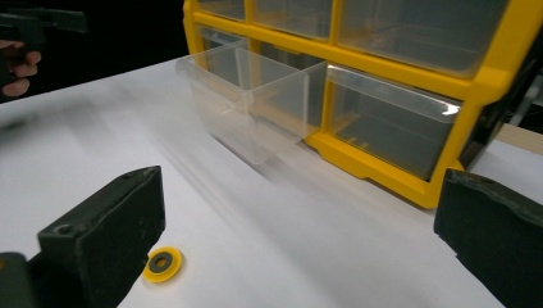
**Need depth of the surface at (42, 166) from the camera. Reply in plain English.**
Close to 32.4cm.

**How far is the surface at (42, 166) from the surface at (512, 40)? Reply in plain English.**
About 44.6cm apart.

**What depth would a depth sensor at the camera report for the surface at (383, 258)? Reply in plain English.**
21.5cm, roughly.

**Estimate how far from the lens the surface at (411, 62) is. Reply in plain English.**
The camera is 20.9cm from the surface at (411, 62).

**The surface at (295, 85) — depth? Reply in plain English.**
25.5cm from the camera.

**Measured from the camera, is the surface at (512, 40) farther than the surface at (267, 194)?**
no

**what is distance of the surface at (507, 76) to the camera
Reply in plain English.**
I'd estimate 16.8cm.

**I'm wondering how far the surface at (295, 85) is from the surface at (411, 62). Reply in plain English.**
About 9.6cm apart.

